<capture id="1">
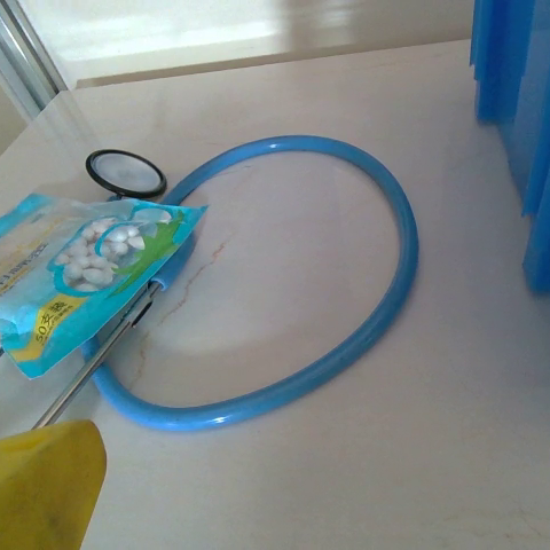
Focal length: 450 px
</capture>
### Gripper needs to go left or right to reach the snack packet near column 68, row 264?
left

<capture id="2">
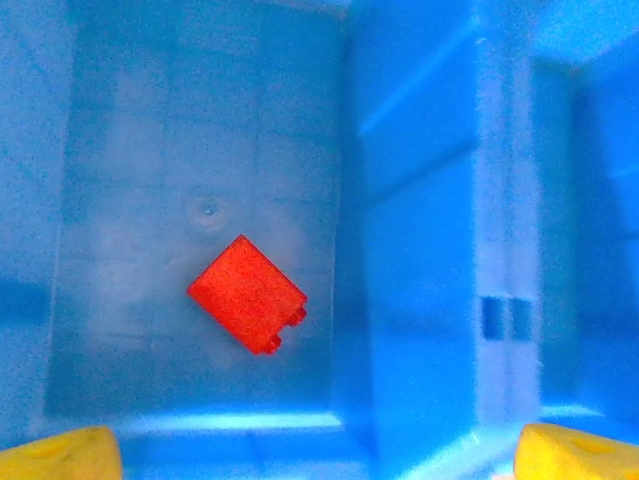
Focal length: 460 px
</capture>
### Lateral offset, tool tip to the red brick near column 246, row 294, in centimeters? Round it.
3 left

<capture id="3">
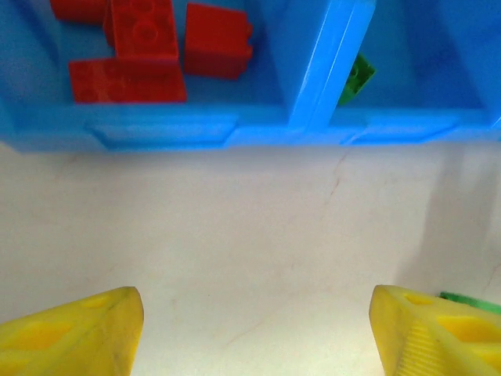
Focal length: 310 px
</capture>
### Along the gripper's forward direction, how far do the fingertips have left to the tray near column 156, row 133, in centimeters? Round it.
9

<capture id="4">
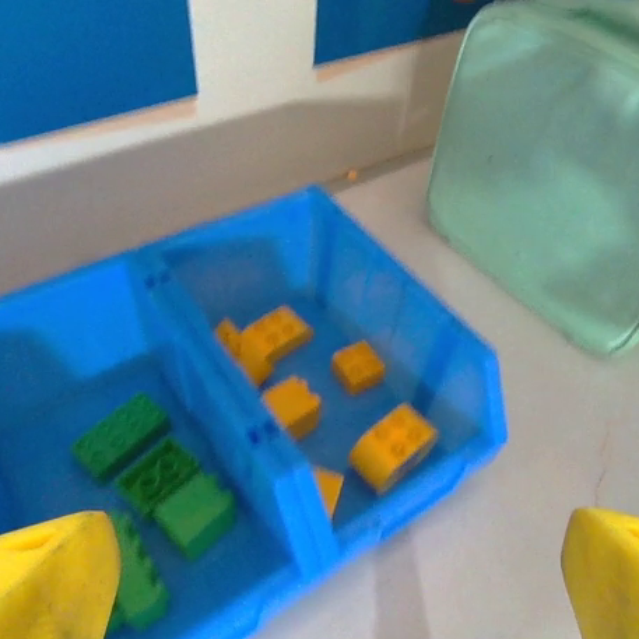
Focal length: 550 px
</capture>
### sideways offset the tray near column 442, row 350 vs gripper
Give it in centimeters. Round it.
7 right

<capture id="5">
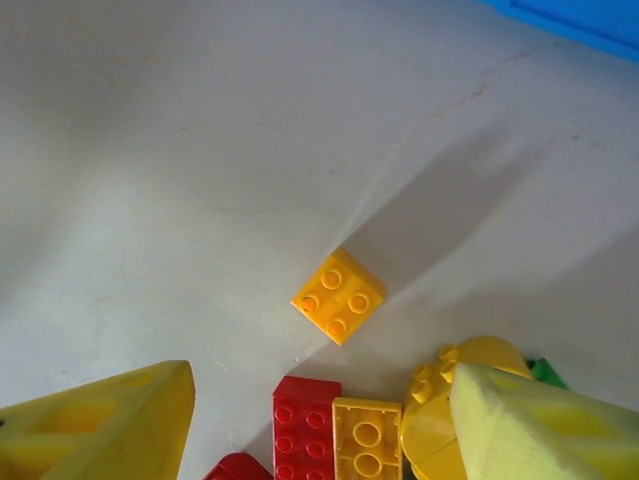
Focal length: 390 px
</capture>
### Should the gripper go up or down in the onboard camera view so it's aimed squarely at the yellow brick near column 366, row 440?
down

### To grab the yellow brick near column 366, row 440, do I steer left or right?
right

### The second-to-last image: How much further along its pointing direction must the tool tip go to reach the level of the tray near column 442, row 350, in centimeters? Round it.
26

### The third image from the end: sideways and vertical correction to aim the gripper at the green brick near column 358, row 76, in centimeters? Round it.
8 right, 5 up

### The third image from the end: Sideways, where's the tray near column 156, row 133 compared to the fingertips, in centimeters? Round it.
5 left

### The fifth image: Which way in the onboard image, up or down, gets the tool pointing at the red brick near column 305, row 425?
down

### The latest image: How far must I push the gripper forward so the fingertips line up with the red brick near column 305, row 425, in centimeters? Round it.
6

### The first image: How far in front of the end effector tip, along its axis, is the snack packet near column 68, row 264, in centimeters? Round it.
10

